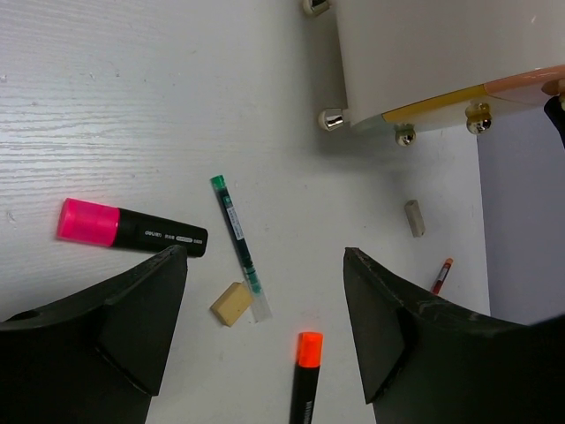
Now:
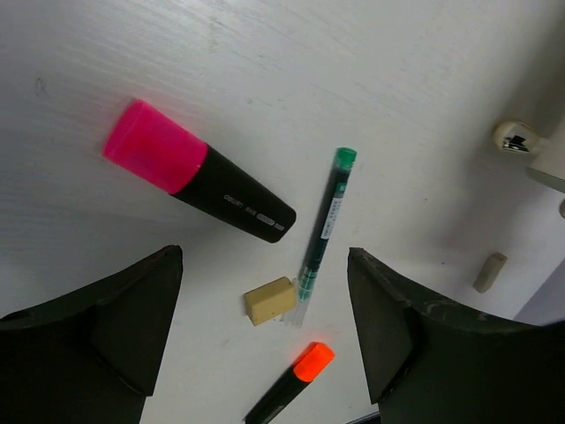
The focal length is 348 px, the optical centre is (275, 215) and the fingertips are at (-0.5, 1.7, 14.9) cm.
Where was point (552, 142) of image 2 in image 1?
[349, 108]
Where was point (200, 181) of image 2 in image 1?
[124, 230]
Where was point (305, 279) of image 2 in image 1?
[249, 276]
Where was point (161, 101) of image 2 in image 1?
[79, 195]
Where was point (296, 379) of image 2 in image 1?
[305, 369]
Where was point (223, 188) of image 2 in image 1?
[142, 229]
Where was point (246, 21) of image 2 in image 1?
[107, 136]
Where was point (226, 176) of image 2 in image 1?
[140, 221]
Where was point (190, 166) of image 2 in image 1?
[113, 224]
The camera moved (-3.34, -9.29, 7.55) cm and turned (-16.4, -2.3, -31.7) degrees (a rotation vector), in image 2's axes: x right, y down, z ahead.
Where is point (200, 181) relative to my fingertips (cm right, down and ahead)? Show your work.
Match in image 1: (124, 230)
Lens distortion: small
Without the rotation = (124, 230) rotated by (16.4, 2.3, 31.7) degrees = (174, 51)
Shift in y = 51 - 181 = -130 px
Pixels from centre = 51 - 215 = -164 px
Depth = (focal length * move down - pixels from centre * move ahead) / shift = (348 * (-9.29) - (-164) * 7.55) / (-130) = (-3232.92 - (-1238.2)) / (-130) = -1994.72 / (-130) = 15.3 cm
Right of the camera = (x - centre x) * depth / focal length = (200 - 275) * 15.3 / 348 = -3.3 cm
Down from the camera = (y - centre y) * depth / focal length = (181 - 215) * 15.3 / 348 = -1.5 cm
From the fingertips = (right, down, depth) - fingertips = (-3.3, -1.5, 15.3) - (-0.5, 1.7, 14.9) = (-2.8, -3.2, 0.4) cm
Between the fingers? no
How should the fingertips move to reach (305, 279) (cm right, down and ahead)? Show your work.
Match in image 1: (249, 276)
Lens distortion: small
Without the rotation = (249, 276) rotated by (16.4, 2.3, 31.7) degrees = (261, 162)
Shift in y = 162 - 279 = -117 px
Pixels from centre = 162 - 215 = -53 px
Depth = (focal length * move down - pixels from centre * move ahead) / shift = (348 * (-9.29) - (-53) * 7.55) / (-117) = (-3232.92 - (-400.15)) / (-117) = -2832.77 / (-117) = 24.2 cm
Right of the camera = (x - centre x) * depth / focal length = (305 - 275) * 24.2 / 348 = 2.1 cm
Down from the camera = (y - centre y) * depth / focal length = (279 - 215) * 24.2 / 348 = 4.5 cm
From the fingertips = (right, down, depth) - fingertips = (2.1, 4.5, 24.2) - (-0.5, 1.7, 14.9) = (2.6, 2.8, 9.3) cm
Between the fingers? no
